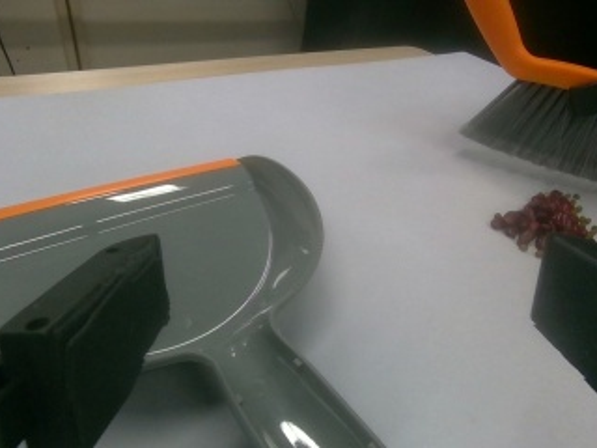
Question: The dustpan handle seen at column 288, row 413 is it farther from camera than the grey bristles seen at column 560, row 126?
1: Yes
2: No
Answer: 2

Question: The spot at column 476, row 170 is it farther from camera than the spot at column 344, row 75?
1: No
2: Yes
Answer: 1

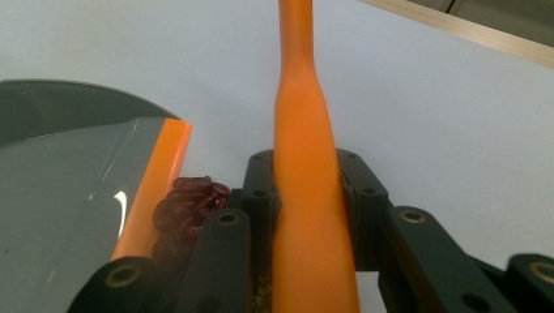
Question: The spot at column 55, row 254 is it farther from camera than the spot at column 234, row 125?
1: Yes
2: No
Answer: 2

